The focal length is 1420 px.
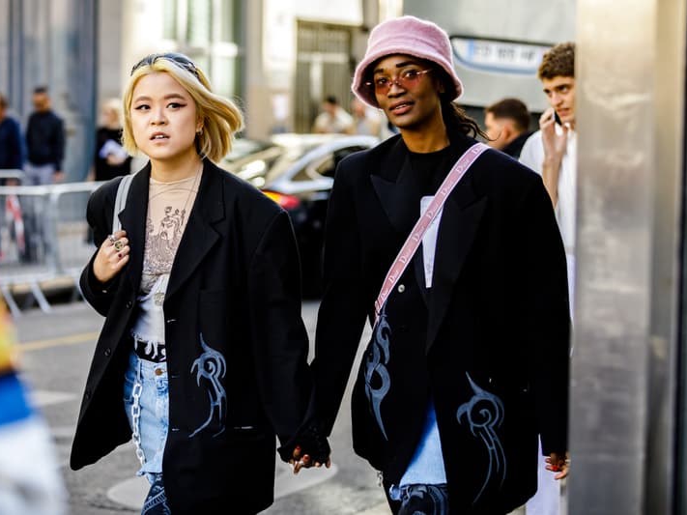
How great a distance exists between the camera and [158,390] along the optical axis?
3850 millimetres

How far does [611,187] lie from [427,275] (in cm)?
106

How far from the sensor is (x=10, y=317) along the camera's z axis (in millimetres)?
12740

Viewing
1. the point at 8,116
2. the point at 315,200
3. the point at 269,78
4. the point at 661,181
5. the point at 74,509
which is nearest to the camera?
the point at 661,181

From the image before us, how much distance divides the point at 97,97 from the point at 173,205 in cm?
1777

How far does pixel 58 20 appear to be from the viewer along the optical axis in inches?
824

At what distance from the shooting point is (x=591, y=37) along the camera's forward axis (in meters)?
2.70

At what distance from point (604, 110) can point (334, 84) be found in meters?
26.1

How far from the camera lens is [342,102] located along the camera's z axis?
95.1 feet

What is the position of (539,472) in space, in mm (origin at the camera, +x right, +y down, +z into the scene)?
(696, 765, 5020)

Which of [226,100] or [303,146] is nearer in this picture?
[226,100]

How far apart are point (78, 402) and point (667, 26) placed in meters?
6.36

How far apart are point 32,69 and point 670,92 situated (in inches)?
742

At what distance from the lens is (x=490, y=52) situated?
903 cm

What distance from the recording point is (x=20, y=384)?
1759 millimetres

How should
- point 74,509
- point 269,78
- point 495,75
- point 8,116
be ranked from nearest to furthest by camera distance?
point 74,509, point 495,75, point 8,116, point 269,78

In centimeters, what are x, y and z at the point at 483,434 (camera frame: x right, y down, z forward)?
(36, 46, 365)

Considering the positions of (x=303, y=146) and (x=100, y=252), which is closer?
(x=100, y=252)

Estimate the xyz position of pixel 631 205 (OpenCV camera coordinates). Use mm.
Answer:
(537, -97, 2634)

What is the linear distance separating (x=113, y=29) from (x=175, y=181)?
59.4ft

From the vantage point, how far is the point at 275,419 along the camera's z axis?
3837 mm

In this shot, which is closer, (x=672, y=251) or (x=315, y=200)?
(x=672, y=251)

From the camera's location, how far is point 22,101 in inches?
802
